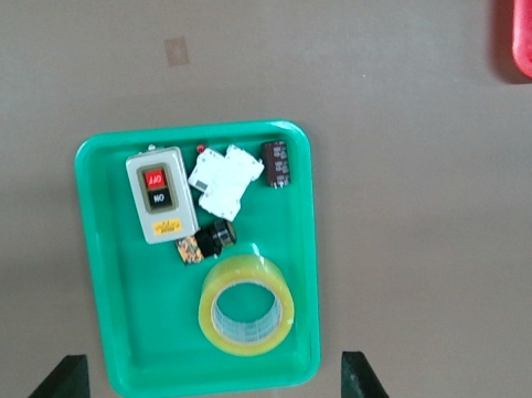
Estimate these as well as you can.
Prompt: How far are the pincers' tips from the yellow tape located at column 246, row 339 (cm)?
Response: Approximately 36.3 centimeters.

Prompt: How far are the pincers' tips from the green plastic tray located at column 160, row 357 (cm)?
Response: Approximately 42.6 centimeters.

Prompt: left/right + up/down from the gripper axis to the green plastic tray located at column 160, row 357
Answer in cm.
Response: Left 9.9 centimeters and down 17.6 centimeters.

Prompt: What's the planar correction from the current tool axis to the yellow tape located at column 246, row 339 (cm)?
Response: Right 1.3 centimeters and down 13.5 centimeters.

